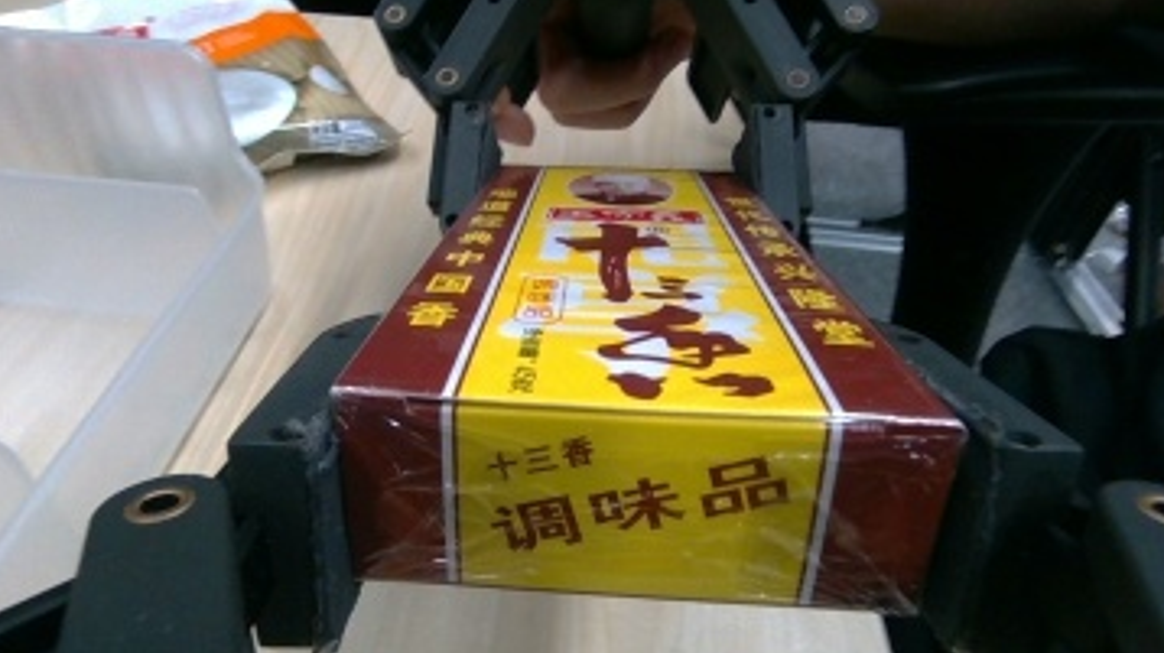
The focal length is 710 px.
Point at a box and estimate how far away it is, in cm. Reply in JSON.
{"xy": [635, 420], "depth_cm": 6.9}
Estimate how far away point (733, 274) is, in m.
0.100
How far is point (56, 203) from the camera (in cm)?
23.5
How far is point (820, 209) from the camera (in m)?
1.522
